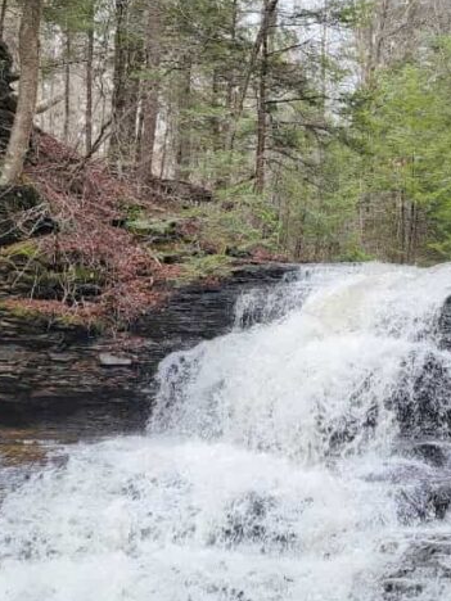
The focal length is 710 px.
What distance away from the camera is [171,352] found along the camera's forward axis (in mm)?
11542

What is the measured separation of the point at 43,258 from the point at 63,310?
96 cm

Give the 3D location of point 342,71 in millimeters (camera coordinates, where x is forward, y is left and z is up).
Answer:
(17064, -2864, 5557)

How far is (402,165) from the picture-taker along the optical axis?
1895 centimetres

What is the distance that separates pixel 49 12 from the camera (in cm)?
1462

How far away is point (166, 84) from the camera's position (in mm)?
15792

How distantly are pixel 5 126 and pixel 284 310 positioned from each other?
6.13 metres

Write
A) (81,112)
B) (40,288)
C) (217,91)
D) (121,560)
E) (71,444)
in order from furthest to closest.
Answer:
(81,112) > (217,91) > (40,288) > (71,444) > (121,560)

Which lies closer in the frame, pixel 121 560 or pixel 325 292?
pixel 121 560

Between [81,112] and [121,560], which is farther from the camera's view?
[81,112]

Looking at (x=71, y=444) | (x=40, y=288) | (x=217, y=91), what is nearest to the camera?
(x=71, y=444)

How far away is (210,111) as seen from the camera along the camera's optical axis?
44.5 ft

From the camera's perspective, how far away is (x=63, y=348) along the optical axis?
11168 mm

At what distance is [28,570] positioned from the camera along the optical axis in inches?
254

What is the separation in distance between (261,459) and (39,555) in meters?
2.87

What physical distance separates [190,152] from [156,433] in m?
10.1

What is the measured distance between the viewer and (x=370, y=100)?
17045 mm

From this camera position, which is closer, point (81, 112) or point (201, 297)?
point (201, 297)

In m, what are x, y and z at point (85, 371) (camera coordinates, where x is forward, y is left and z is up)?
(11.12, 2.07, -1.09)

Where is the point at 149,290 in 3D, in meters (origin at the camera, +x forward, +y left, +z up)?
(12.32, 1.24, 0.16)

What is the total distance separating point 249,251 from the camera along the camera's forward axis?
48.4 feet

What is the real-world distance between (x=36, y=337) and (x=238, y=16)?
31.5 feet

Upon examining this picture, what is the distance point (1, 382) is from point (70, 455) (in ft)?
7.82
